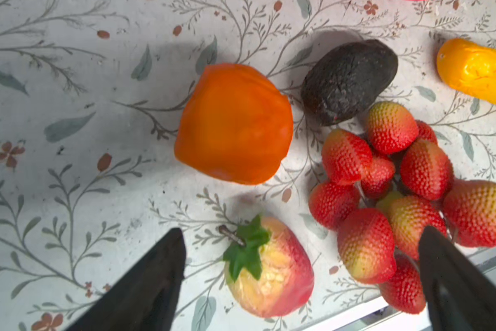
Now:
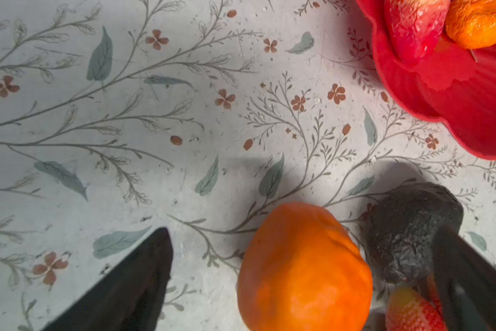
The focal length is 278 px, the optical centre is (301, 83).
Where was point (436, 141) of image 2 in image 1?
[375, 7]
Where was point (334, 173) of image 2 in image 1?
[271, 47]
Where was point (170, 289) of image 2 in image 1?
[126, 161]
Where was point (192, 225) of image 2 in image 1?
[136, 107]
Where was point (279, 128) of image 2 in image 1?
[207, 12]
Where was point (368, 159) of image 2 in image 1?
[304, 31]
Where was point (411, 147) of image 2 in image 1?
[349, 16]
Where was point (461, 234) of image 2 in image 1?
[407, 88]
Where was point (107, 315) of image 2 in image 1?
on the gripper
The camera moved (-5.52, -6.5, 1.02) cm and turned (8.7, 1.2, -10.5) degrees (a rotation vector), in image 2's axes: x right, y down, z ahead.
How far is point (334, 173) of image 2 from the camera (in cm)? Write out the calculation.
In image 1: (271, 47)
Lens distortion: small, but non-square pixels can throw off triangulation
Depth by eye ≈ 22.5 cm
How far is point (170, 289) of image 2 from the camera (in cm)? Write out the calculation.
In image 1: (126, 161)
Lens distortion: small, but non-square pixels can throw off triangulation
Depth by eye ≈ 17.5 cm
